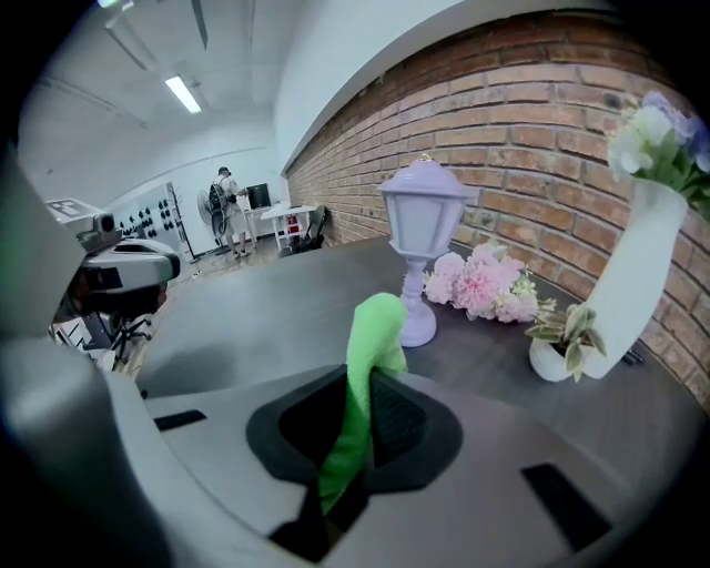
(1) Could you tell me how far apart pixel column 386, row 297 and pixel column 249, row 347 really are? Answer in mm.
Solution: around 192 mm
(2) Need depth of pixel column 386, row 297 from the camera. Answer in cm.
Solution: around 11.9 cm
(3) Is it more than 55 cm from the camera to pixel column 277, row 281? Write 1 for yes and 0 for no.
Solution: 0
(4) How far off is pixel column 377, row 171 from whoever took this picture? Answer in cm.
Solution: around 71.1 cm
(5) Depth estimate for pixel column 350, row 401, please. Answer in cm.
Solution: around 9.5 cm
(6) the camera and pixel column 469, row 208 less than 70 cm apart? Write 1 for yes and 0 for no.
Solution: 1
